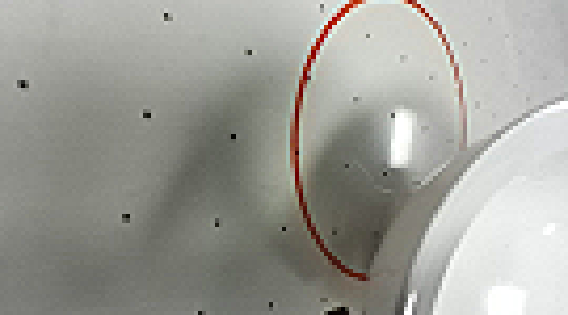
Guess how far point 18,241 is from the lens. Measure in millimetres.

I'd say 99 mm.

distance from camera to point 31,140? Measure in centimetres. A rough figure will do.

Looks like 10 cm.

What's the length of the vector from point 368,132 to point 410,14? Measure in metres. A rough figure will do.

It comes to 0.06 m.

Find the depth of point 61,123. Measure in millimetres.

Around 105 mm.

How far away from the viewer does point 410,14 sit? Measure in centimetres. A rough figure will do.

It's about 18 cm away.

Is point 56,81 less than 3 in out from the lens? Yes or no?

no

